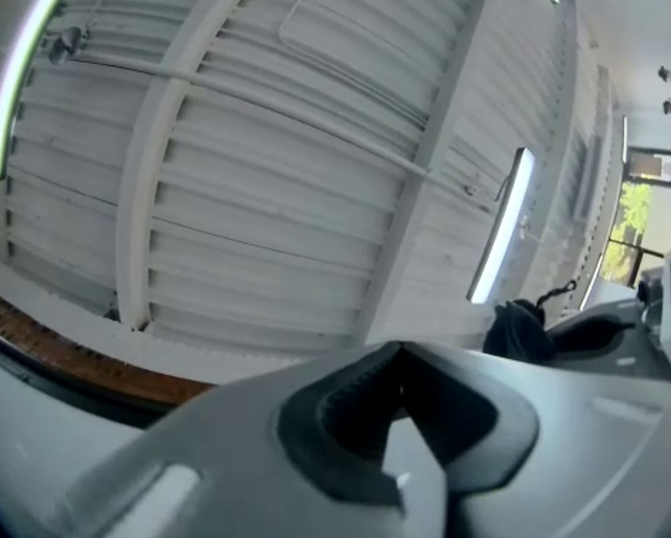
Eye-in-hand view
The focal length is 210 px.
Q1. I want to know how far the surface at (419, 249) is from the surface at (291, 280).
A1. 0.86 m

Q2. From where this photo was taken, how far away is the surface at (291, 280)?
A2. 1.30 m

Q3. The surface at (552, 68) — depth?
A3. 0.96 m

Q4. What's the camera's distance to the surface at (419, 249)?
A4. 1.39 m

